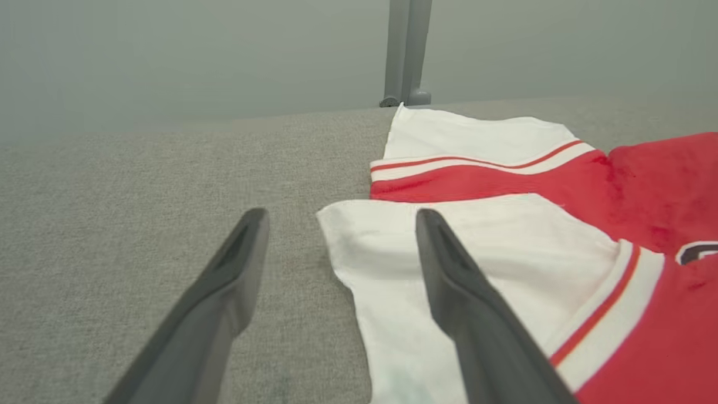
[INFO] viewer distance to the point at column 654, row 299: 6.4 in
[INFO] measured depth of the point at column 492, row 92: 28.0 in
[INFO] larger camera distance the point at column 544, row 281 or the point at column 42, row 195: The point at column 42, row 195
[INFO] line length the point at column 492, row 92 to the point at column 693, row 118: 15.0 in
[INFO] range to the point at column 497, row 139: 11.7 in
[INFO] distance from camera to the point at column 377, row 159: 10.8 in
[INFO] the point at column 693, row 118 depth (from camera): 14.1 in
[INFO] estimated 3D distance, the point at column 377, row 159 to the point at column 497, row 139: 3.8 in
